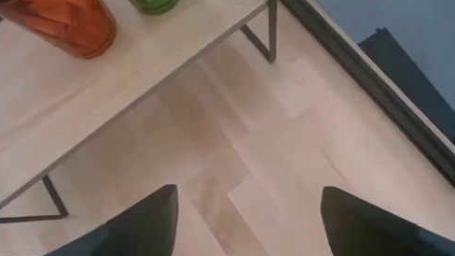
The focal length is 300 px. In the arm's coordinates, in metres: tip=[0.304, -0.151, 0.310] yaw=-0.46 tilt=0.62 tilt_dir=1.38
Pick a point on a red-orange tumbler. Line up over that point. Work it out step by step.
Red-orange tumbler: at (65, 15)
Spot straight below the gripper: (271, 224)
Error right in the picture: about -0.169 m
Error up in the picture: about 0.180 m
Picture right, in the arm's axes = (cos(yaw), sin(yaw)) = (cos(-0.46), sin(-0.46)) = (0.896, -0.444)
Picture up, in the arm's axes = (-sin(yaw), cos(yaw)) = (0.444, 0.896)
Move = error right * picture right + error up * picture up = -0.169 * (0.896, -0.444) + 0.180 * (0.444, 0.896) = (-0.072, 0.236) m
New position = tip + move = (0.304, -0.151) + (-0.072, 0.236) = (0.232, 0.085) m
Distance to move = sqrt((-0.072)^2 + 0.236^2) = 0.247 m
Lined up already (within 0.02 m)? 0.247 >= 0.02, so no
